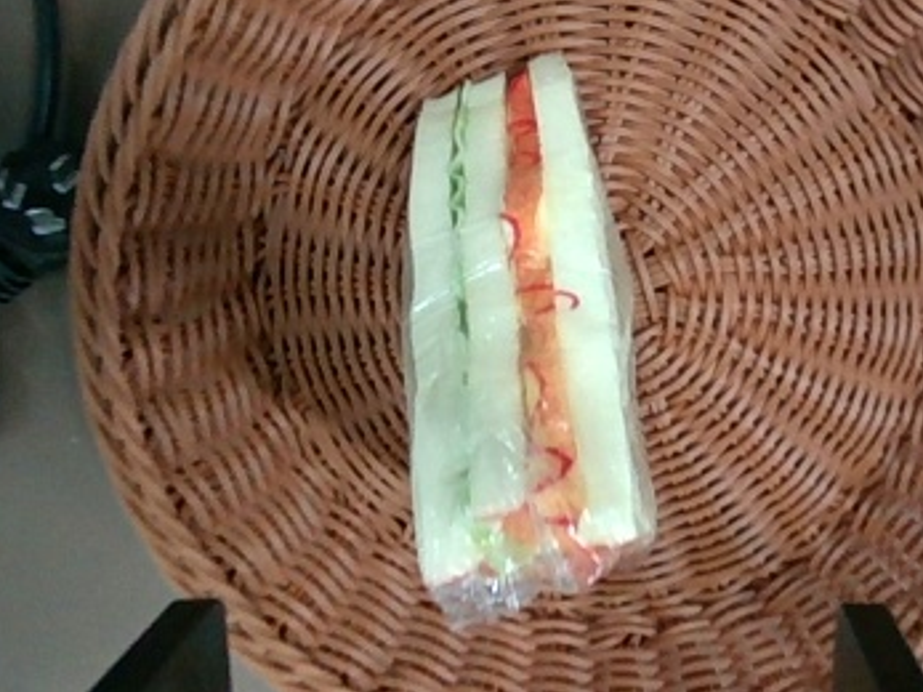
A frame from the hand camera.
How much do the fingers need to go left or right to get in line with the basket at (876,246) (cm)?
9.3 to the right
I'd like to know the vertical offset, gripper frame, from my fingers' line to the basket. (in cm)
3.8 up
